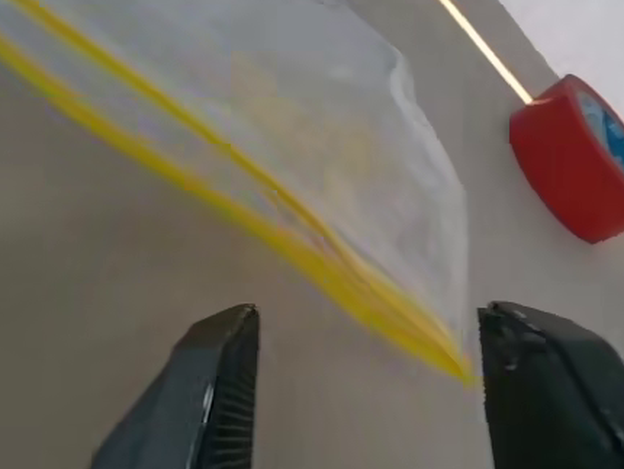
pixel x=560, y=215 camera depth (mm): 373
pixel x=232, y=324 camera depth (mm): 86
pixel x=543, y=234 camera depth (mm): 348
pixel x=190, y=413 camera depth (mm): 65
